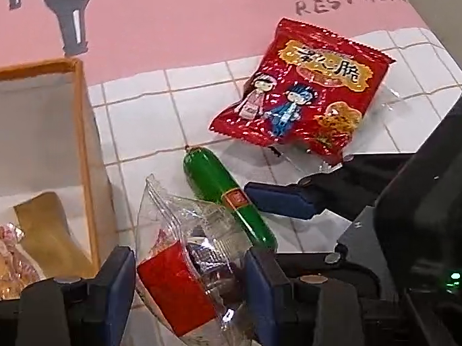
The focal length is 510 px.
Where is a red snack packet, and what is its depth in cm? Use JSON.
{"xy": [314, 83], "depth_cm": 31.6}
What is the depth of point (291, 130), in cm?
29.5
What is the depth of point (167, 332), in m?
0.27
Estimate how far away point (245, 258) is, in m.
0.14
